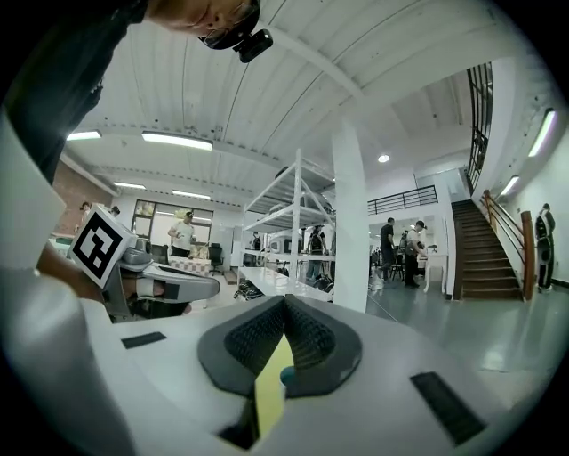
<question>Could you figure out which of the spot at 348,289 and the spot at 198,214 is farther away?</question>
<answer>spot at 198,214</answer>
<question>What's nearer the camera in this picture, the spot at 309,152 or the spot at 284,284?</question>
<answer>spot at 284,284</answer>
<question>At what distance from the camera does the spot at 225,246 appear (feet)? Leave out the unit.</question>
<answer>15.1</answer>
